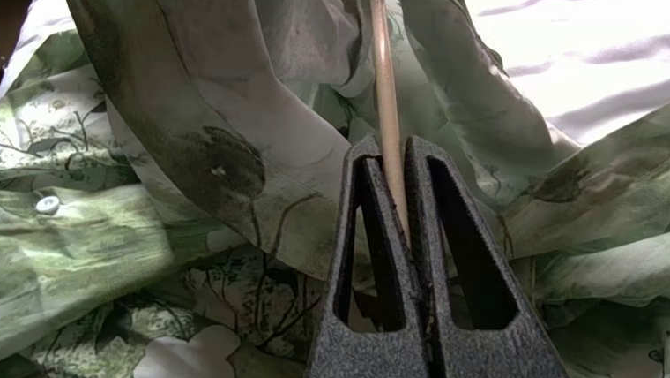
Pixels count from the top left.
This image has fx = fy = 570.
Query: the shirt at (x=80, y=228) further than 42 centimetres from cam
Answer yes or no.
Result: No
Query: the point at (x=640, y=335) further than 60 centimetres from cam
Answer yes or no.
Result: No
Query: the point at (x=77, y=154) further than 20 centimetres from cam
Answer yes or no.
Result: Yes
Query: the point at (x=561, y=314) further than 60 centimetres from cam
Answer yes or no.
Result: No
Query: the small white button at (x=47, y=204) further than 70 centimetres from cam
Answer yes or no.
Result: No
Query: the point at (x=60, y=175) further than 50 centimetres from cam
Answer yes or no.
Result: No
